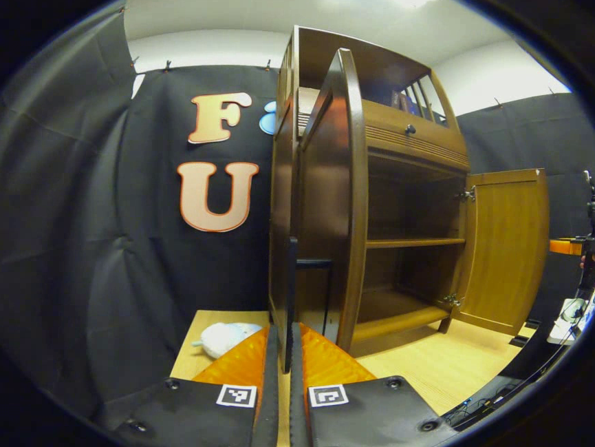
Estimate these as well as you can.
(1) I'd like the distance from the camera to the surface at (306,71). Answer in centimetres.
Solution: 75.0
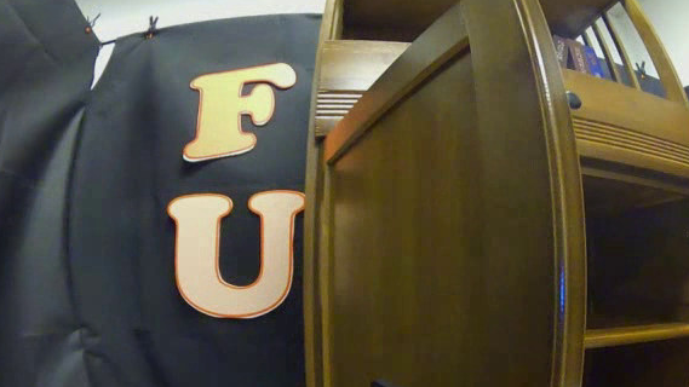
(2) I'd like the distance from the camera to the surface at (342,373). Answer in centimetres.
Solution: 30.5
